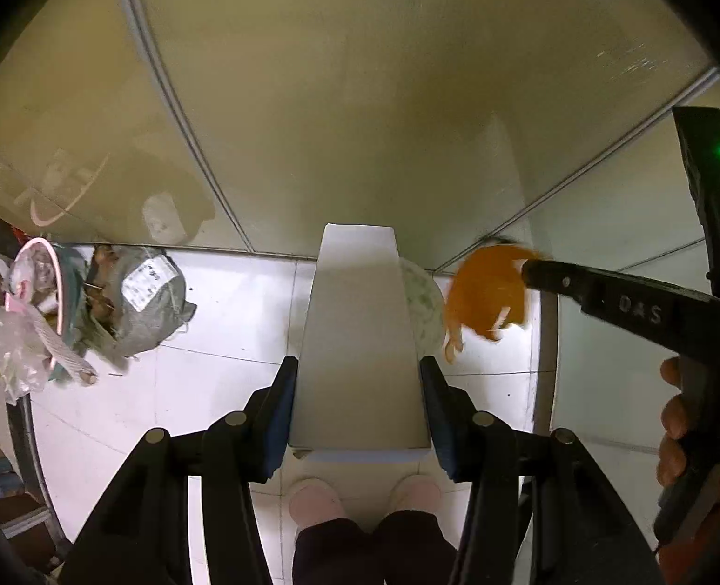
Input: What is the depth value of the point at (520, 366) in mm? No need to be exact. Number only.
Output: 577
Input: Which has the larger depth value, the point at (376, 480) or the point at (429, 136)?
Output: point at (376, 480)
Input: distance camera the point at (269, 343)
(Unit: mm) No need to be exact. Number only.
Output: 494
